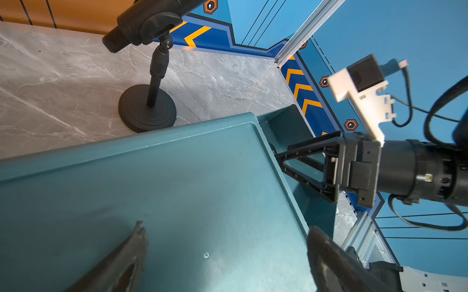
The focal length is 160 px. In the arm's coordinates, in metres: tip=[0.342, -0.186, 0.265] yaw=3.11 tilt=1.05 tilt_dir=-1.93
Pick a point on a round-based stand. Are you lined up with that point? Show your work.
Round-based stand: pixel (143, 119)
Spot straight below the gripper: (209, 236)
Error right in the image ≈ -0.070 m
Error up in the image ≈ 0.200 m
Image right, in the arm's axes = (cos(yaw), sin(yaw)) = (cos(3.11), sin(3.11)) = (-1.000, 0.032)
Image up, in the arm's axes = (-sin(yaw), cos(yaw)) = (-0.032, -1.000)
Move = error right · image right + error up · image up = -0.070 · (-1.000, 0.032) + 0.200 · (-0.032, -1.000) = (0.064, -0.202) m
New position = tip + move = (0.342, -0.186) + (0.064, -0.202) = (0.406, -0.388) m
Distance to move = √(0.064² + (-0.202)²) = 0.212 m
Lined up (within 0.02 m)? 0.212 ≥ 0.02, so no
